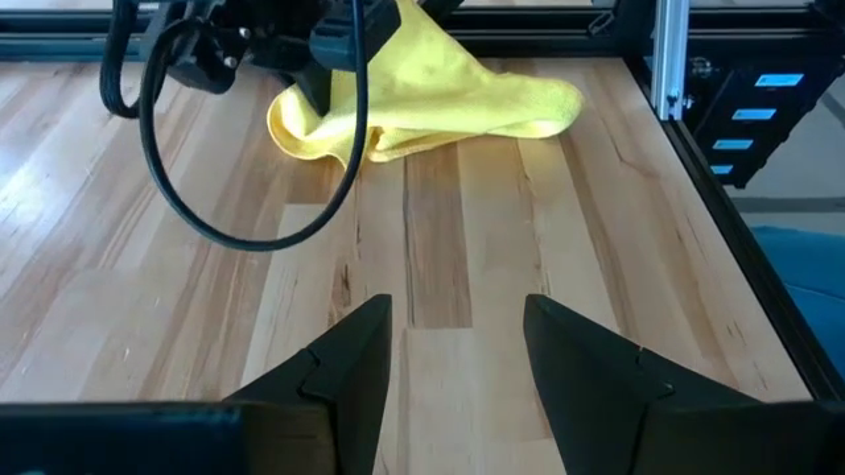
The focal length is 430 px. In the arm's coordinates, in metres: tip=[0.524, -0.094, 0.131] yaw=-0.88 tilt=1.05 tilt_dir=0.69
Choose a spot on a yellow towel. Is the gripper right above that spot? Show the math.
Yellow towel: pixel (444, 100)
Going straight down, the gripper lands at: (447, 455)
Error right in the picture ~ 0.003 m
Error up in the picture ~ 0.250 m
Picture right, in the arm's axes = (cos(yaw), sin(yaw)) = (cos(-0.88), sin(-0.88)) = (0.637, -0.771)
Picture up, in the arm's axes = (-sin(yaw), cos(yaw)) = (0.771, 0.637)
Move = error right * picture right + error up * picture up = 0.003 * (0.637, -0.771) + 0.250 * (0.771, 0.637) = (0.195, 0.157) m
New position = tip + move = (0.524, -0.094) + (0.195, 0.157) = (0.719, 0.063) m
Distance to move = sqrt(0.195**2 + 0.157**2) = 0.250 m
Lined up (within 0.02 m)? 0.250 >= 0.02, so no
